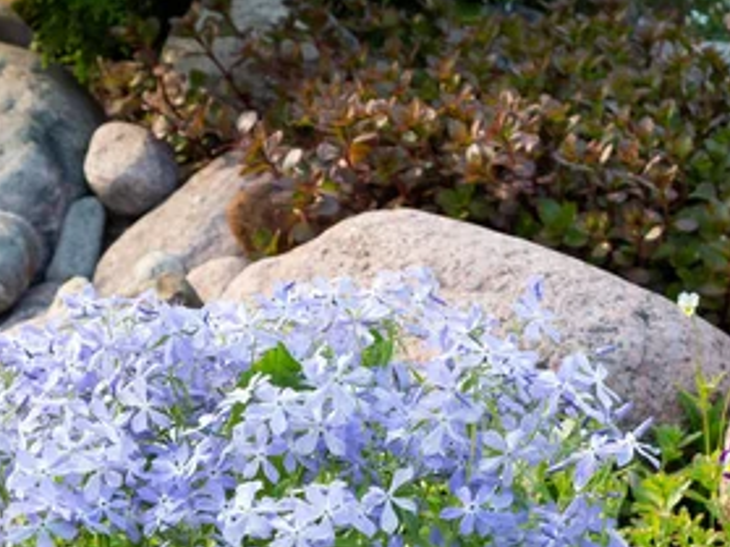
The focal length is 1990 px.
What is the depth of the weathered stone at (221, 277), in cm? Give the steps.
Endpoints: (243, 256), (201, 302)
True span: about 23.8 cm
Span in the image = sqrt((243 - 201)^2 + (302 - 256)^2) = 62 px
Distance = focal length * true span / span in the image = 1990 * 23.8 / 62 = 763.9 cm
